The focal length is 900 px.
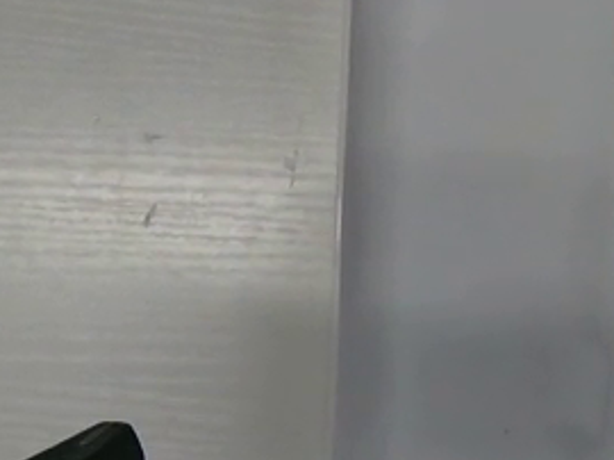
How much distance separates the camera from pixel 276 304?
0.30 meters

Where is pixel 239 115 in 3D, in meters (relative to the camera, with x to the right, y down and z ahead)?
(-0.021, -0.037, 0.303)

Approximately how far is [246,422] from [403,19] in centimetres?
14.3

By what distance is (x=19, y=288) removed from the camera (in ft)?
1.01

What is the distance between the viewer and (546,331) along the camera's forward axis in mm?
297

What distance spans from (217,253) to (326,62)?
0.236ft

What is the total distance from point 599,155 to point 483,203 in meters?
0.04

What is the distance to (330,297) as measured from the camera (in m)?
0.30

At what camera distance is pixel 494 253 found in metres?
0.30

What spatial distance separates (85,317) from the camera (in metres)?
0.31

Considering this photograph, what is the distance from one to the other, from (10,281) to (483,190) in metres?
0.16

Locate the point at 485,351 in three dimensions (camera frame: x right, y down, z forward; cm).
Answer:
(6.1, 4.1, 29.9)

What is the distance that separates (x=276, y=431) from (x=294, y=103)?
0.359ft

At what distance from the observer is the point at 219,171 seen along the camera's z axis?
30.4 cm

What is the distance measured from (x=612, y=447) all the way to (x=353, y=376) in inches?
3.70

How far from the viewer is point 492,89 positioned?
298 mm

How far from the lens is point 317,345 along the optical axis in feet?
0.99

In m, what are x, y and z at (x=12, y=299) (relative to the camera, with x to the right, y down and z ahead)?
(-0.097, 0.024, 0.308)
